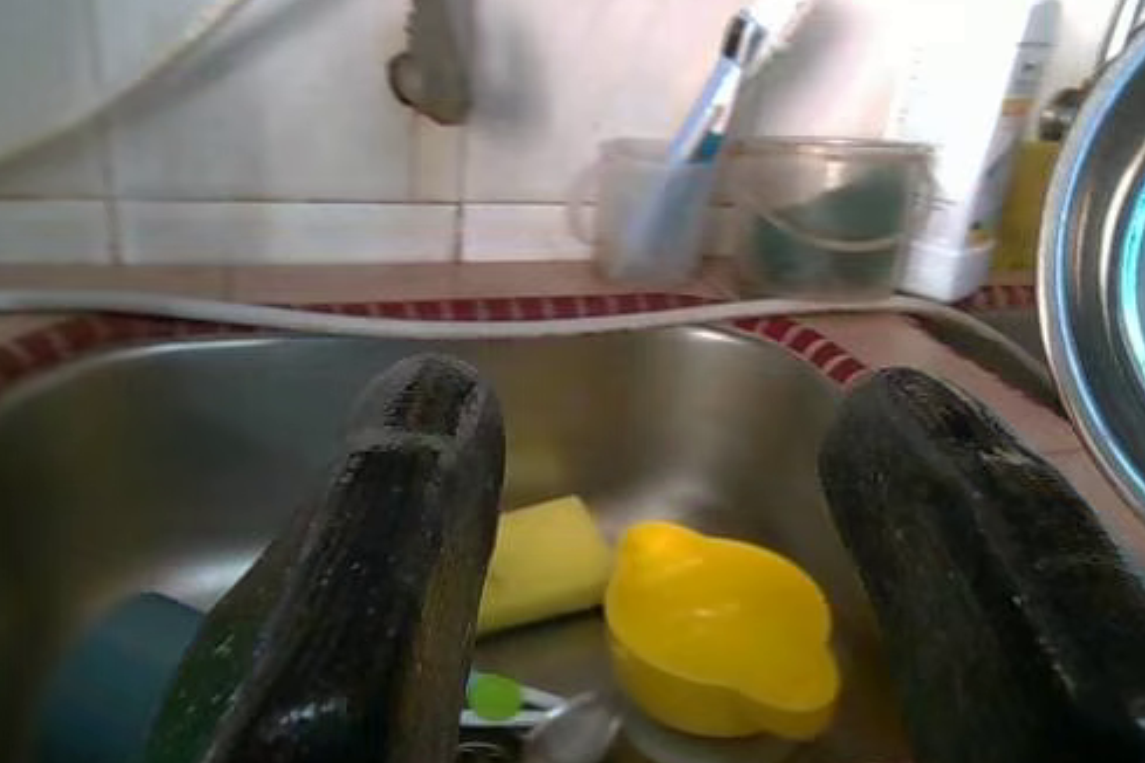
| the yellow cup located at (720, 635) width (meters) | 0.105 |
| distance from camera to the yellow cup located at (720, 635) (meters) | 0.433 |
